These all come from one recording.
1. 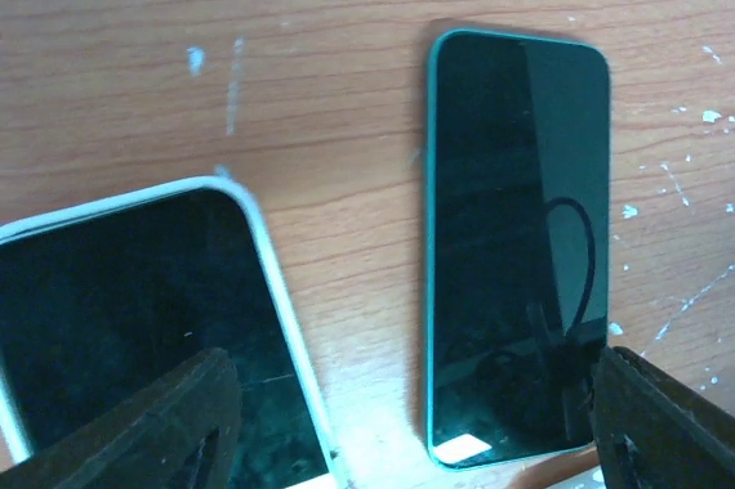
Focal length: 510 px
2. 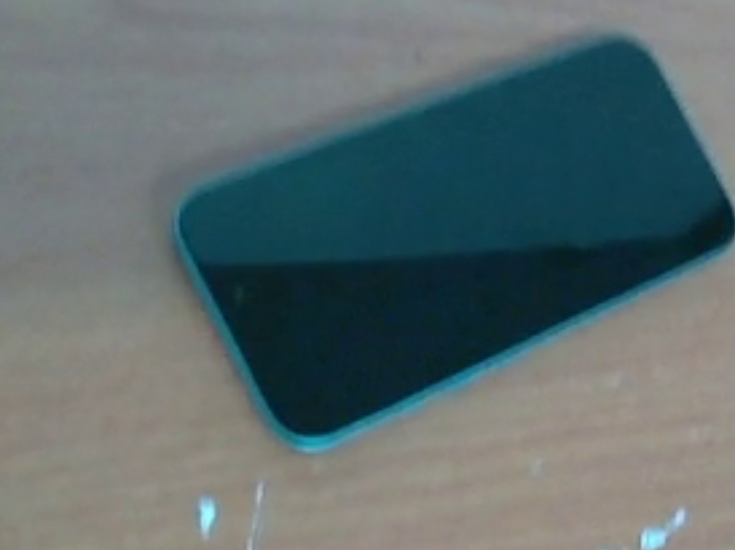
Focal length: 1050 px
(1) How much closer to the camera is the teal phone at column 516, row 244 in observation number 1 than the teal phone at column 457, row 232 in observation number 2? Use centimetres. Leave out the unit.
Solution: 10.2
